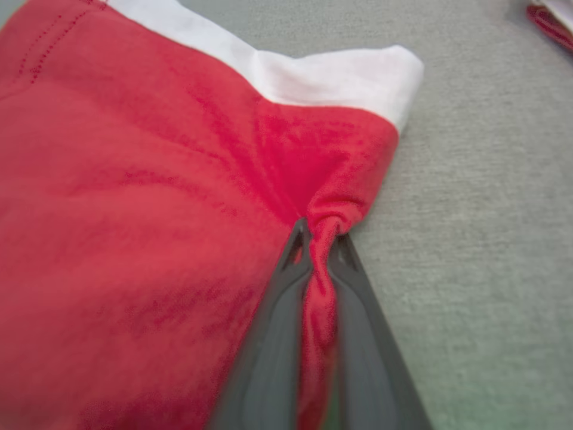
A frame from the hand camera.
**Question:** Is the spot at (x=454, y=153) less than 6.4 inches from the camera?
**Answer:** Yes.

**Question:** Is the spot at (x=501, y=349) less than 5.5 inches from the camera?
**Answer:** Yes.

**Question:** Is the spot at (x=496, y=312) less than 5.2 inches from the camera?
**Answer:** Yes.

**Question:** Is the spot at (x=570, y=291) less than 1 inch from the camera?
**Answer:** No.

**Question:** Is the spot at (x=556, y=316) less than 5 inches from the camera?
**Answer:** Yes.

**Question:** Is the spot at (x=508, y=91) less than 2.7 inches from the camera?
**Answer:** No.

